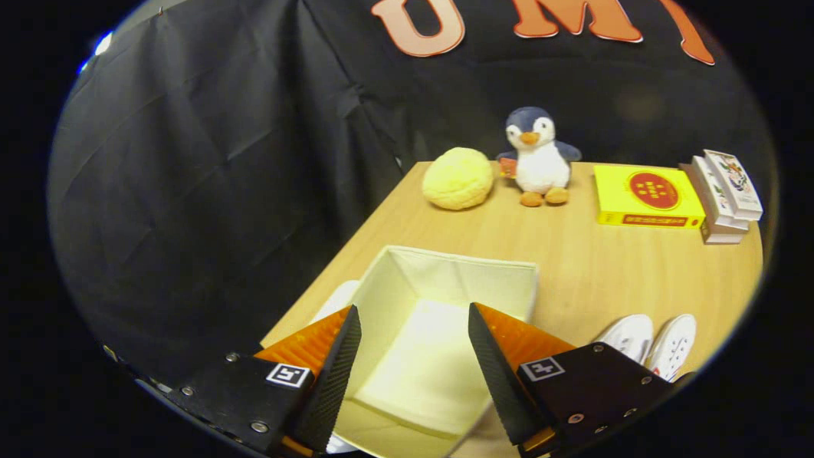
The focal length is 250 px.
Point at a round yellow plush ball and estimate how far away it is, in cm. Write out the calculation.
Pixel: (457, 183)
Edge pixels: (428, 168), (489, 189)
Apparent span = sqrt((489 - 428)^2 + (189 - 168)^2) = 65 px
True span: about 14.4 cm
Depth = focal length * true span / apparent span = 250 * 14.4 / 65 = 55.4 cm
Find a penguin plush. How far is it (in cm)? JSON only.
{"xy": [542, 155], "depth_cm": 45.1}
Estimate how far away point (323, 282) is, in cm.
51.6
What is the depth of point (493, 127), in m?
0.76
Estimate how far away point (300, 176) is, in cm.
87.8
